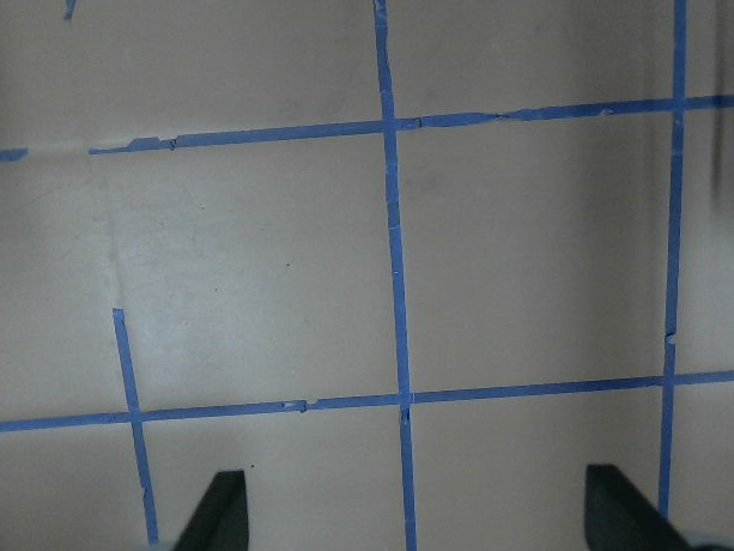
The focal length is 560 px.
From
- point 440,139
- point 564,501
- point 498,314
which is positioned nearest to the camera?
point 440,139

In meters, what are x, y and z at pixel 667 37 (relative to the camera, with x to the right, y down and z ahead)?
(0.240, -0.190, 0.444)

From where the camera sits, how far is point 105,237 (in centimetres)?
47.5

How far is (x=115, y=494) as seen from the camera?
522 mm

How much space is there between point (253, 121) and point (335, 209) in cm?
9.7

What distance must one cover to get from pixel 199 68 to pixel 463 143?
0.728ft

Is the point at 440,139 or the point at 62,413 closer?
the point at 440,139

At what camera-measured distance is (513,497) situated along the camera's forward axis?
525 millimetres

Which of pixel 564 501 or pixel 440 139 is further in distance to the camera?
pixel 564 501

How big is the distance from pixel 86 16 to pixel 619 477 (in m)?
0.489

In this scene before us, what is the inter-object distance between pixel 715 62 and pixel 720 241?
0.483 feet

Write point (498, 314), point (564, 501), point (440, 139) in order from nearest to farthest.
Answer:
point (440, 139) → point (498, 314) → point (564, 501)

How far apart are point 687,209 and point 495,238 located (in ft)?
0.542

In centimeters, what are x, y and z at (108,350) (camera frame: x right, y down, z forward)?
(-22.9, 6.6, 49.3)

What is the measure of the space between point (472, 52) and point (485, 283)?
19.0 cm

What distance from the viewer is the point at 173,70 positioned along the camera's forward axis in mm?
449

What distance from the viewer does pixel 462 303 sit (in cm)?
48.7

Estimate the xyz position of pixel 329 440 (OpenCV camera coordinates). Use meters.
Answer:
(-0.034, 0.152, 0.512)

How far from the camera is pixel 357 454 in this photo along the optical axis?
515 mm

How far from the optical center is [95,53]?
1.467ft

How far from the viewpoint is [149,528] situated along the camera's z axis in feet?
1.736

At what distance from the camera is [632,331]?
1.615 ft

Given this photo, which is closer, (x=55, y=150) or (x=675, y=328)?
(x=55, y=150)
